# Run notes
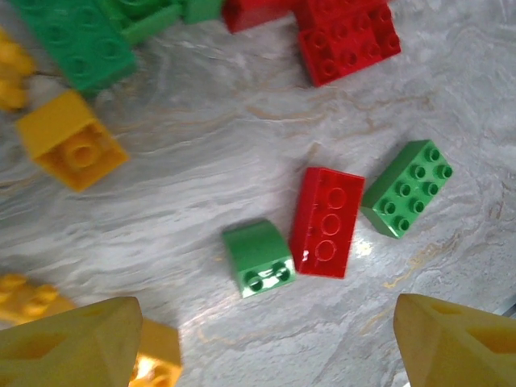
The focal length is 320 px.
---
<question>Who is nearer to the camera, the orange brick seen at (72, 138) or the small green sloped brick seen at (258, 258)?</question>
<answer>the orange brick</answer>
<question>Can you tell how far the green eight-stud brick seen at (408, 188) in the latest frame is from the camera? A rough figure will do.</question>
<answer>205 mm</answer>
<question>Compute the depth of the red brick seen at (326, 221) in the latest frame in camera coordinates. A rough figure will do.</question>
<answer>193 mm</answer>
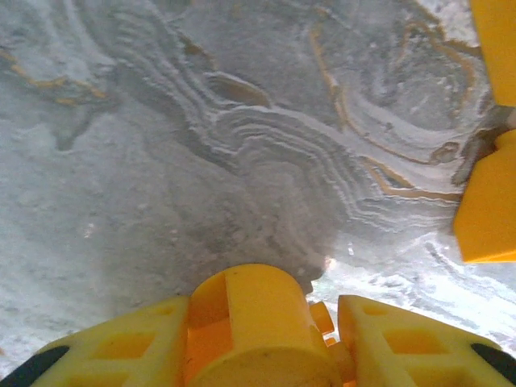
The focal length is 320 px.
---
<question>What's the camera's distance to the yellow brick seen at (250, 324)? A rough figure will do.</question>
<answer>72 mm</answer>
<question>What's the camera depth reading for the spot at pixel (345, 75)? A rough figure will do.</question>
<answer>80 mm</answer>
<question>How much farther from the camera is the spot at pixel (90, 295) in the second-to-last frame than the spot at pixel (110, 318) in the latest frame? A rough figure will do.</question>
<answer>83 mm</answer>
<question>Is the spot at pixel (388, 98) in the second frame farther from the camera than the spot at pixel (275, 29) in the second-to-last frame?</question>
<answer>no</answer>
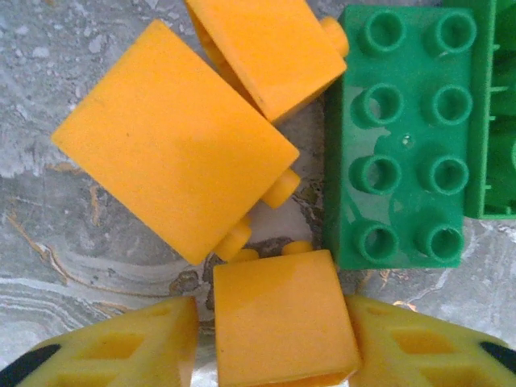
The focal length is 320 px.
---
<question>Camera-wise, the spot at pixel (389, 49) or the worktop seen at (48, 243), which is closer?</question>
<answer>the spot at pixel (389, 49)</answer>
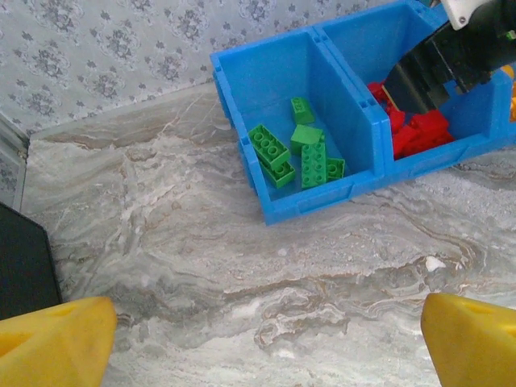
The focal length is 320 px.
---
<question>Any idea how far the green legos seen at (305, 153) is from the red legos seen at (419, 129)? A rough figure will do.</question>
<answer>163 mm</answer>
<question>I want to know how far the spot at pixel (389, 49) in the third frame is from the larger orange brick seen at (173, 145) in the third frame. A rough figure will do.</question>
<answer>52 mm</answer>
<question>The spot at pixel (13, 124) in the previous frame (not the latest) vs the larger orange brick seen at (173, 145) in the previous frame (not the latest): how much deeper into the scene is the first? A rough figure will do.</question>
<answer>28 mm</answer>
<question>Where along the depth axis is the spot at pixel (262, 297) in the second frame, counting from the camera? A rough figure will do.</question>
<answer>81 mm</answer>
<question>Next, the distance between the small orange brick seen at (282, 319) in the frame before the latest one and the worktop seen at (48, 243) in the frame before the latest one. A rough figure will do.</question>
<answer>73 mm</answer>
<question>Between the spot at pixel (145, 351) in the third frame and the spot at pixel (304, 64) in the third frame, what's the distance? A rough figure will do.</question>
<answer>65 mm</answer>
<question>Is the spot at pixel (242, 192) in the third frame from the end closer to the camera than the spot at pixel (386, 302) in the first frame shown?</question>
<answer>yes</answer>
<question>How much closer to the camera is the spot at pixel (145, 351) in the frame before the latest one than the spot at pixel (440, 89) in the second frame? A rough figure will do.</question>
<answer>25 mm</answer>
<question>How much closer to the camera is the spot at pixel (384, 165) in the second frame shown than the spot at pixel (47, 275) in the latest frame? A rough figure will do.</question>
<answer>292 mm</answer>
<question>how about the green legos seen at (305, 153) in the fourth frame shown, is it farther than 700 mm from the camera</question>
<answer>no</answer>
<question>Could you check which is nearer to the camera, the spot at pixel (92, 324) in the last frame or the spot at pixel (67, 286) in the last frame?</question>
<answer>the spot at pixel (92, 324) in the last frame</answer>
